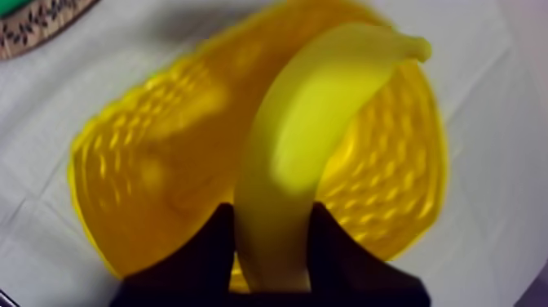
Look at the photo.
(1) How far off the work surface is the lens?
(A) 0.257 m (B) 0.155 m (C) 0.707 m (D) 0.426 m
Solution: A
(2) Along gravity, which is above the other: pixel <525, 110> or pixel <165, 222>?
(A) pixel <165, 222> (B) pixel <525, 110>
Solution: A
